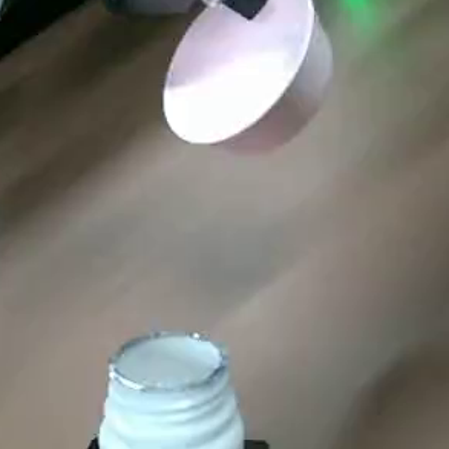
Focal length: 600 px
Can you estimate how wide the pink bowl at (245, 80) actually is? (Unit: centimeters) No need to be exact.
11 centimeters
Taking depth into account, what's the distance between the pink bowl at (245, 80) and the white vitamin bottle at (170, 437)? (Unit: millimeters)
271 millimeters
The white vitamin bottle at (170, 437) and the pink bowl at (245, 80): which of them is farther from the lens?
the pink bowl
